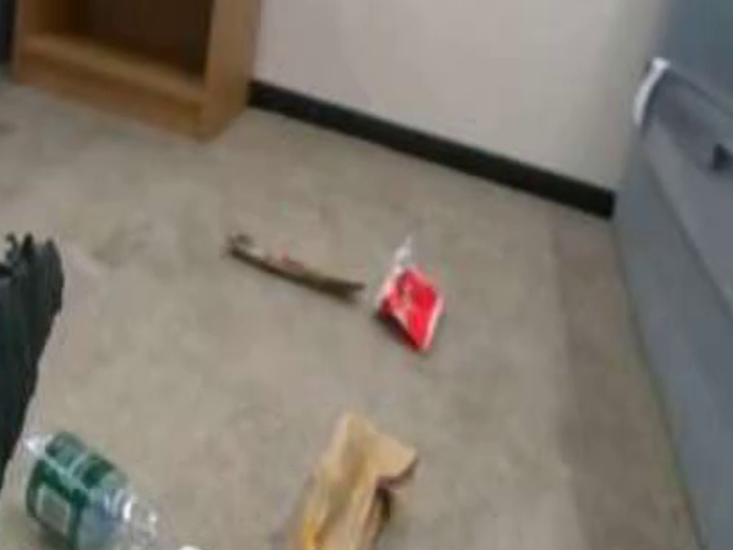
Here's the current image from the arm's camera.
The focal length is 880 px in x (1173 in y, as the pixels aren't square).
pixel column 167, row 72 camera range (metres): 1.718
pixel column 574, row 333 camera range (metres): 1.352
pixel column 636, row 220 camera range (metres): 1.566
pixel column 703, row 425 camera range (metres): 0.981
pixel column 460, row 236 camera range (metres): 1.580
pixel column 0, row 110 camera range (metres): 1.530
